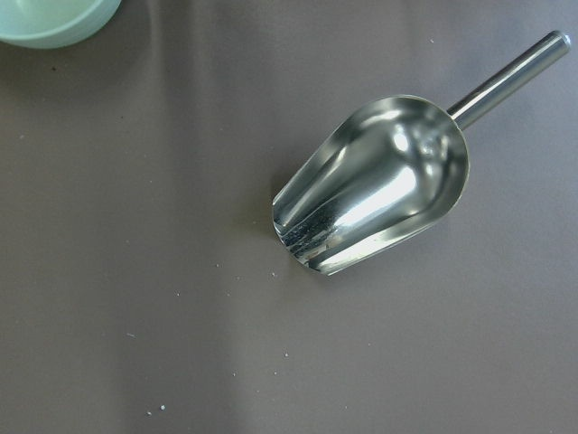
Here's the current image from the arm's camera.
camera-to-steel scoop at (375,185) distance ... 11.8 inches.
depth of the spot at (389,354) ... 12.8 inches.
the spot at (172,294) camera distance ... 12.7 inches.
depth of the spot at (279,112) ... 13.0 inches.
